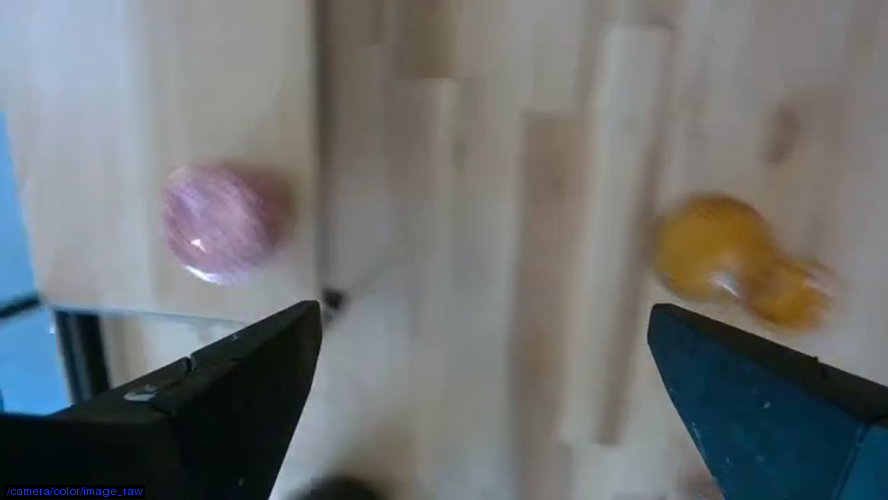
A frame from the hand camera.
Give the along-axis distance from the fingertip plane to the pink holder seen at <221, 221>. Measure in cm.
12.1
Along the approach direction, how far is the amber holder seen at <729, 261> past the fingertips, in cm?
12.6
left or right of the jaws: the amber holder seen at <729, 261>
right
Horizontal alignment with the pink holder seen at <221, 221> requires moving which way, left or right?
left
